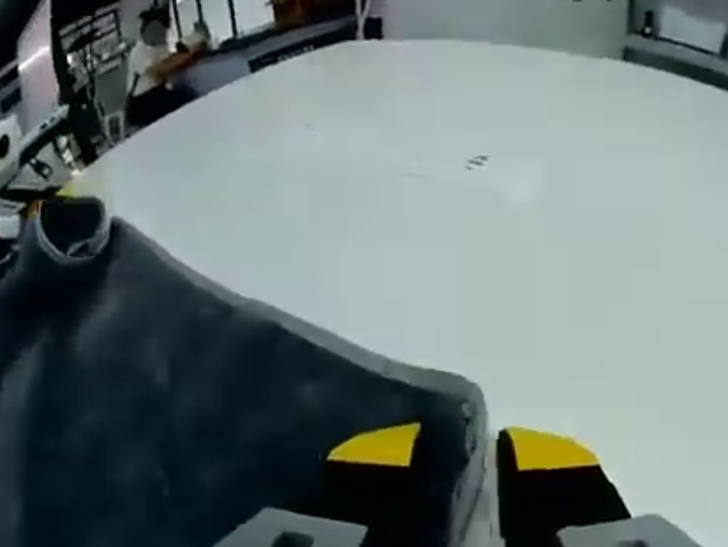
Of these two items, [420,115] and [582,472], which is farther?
[420,115]

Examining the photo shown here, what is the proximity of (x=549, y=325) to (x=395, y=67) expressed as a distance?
542 mm

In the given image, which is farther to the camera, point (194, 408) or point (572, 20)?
point (572, 20)

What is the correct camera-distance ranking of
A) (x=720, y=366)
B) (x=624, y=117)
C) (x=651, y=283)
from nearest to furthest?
(x=720, y=366) → (x=651, y=283) → (x=624, y=117)

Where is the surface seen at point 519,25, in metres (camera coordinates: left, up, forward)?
(-0.903, 1.603, 1.849)

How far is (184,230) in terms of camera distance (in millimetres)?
264

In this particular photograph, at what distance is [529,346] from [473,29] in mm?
2571

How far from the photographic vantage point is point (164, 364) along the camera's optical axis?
0.161 meters

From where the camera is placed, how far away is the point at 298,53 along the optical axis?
2115 millimetres

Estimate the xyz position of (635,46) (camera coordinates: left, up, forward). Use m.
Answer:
(-1.243, 1.121, 1.193)

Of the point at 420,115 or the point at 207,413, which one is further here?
the point at 420,115

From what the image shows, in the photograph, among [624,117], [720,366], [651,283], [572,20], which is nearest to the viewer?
[720,366]

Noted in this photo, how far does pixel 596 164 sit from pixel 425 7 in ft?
8.189

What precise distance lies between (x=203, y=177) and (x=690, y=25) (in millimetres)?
2157

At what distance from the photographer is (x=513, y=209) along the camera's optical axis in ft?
0.676

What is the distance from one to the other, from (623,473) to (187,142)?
0.548m

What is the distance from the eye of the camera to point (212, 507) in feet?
0.348

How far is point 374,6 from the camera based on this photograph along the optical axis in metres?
2.177

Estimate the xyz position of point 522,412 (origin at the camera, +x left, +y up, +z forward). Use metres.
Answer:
(-0.054, -0.050, 0.117)

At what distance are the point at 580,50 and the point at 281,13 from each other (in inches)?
87.29

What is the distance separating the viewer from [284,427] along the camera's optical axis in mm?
126

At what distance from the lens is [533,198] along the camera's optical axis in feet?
0.691

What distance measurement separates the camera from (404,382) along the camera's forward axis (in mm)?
132
